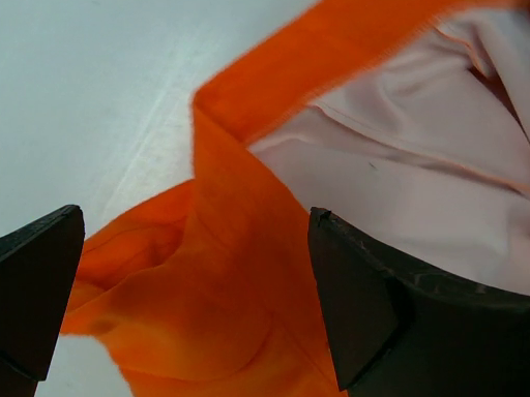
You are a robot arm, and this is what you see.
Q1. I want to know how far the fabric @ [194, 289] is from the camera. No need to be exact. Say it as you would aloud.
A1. two hundred seventy-eight millimetres

